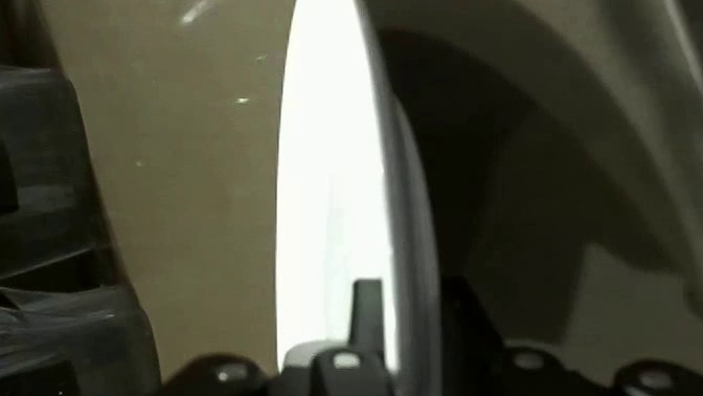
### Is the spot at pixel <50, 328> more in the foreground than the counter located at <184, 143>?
no

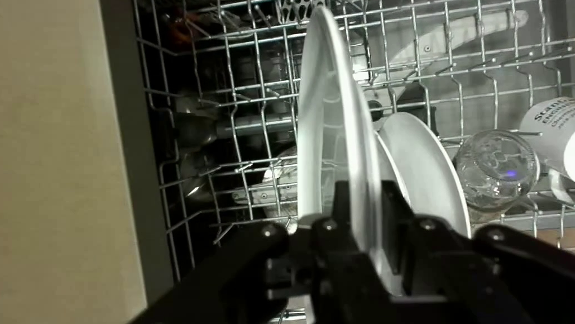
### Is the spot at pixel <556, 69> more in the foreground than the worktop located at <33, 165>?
no

